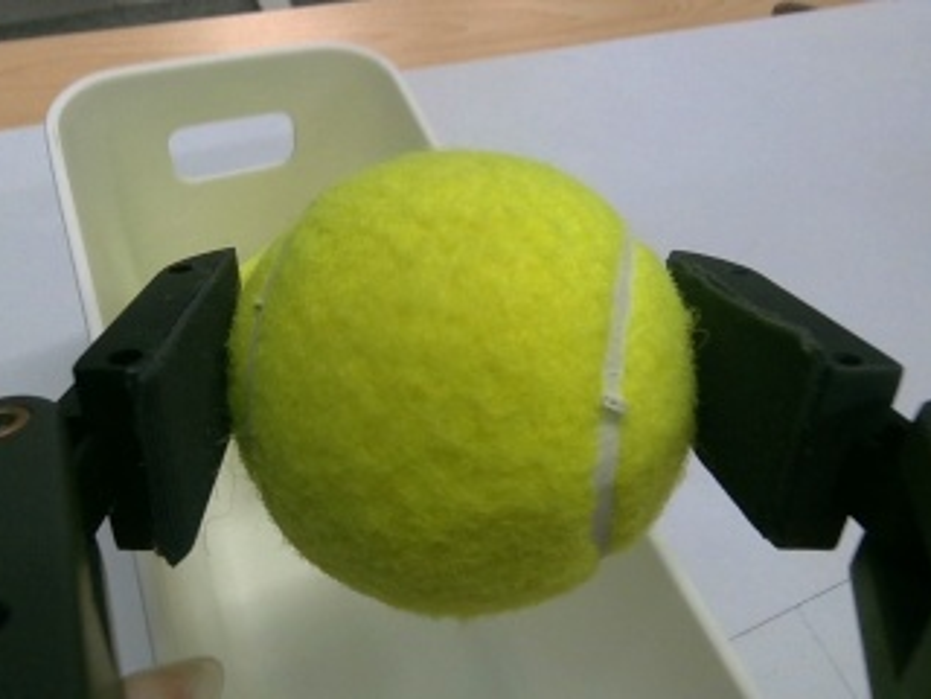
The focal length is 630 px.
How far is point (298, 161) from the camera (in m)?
0.222
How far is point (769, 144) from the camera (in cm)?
34.6
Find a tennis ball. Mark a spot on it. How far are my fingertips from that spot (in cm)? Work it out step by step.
Where the fingertips would meet: at (437, 322), depth: about 10.8 cm
Tennis ball: at (464, 362), depth: about 6.0 cm
Ahead = object depth - fingertip depth = 6.0 - 10.8 = -4.8 cm
Right of the fingertips: about 0.0 cm
Down from the fingertips: about 0.6 cm
Straight-line distance = sqrt(ahead^2 + right^2 + down^2) = sqrt((-4.8)^2 + 0.0^2 + 0.6^2) = 4.8 cm
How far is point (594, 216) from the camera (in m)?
0.070
